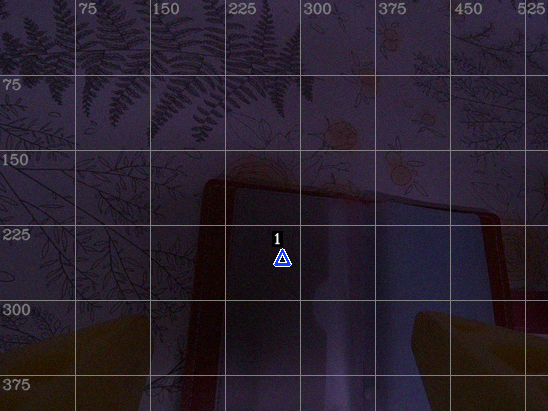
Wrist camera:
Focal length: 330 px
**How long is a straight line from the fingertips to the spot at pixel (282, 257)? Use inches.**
About 2.4 inches.

